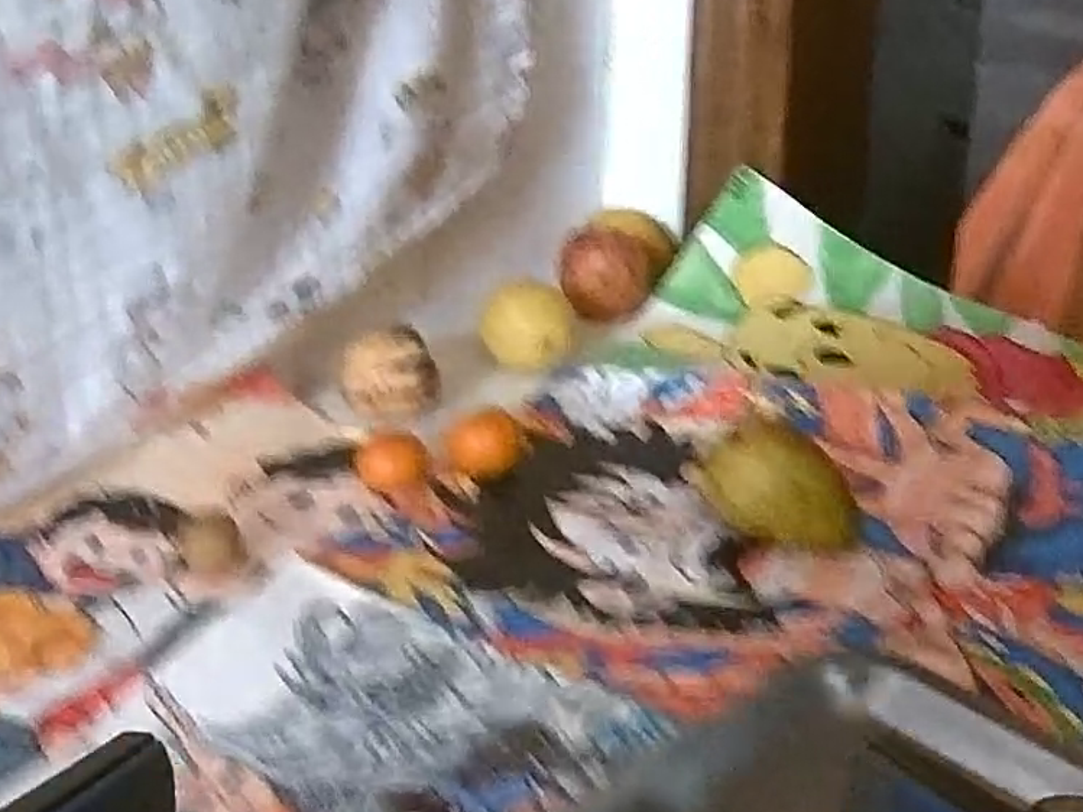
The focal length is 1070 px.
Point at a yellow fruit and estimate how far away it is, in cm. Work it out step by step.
Pixel: (527, 325)
Opposite edges: (479, 325), (574, 325)
Span in the image = 574 - 479 = 95 px
Real span: about 5.6 cm
Depth = focal length * real span / span in the image = 1070 * 5.6 / 95 = 63.1 cm
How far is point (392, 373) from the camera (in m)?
0.559
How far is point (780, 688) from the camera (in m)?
0.354
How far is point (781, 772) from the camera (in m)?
0.336
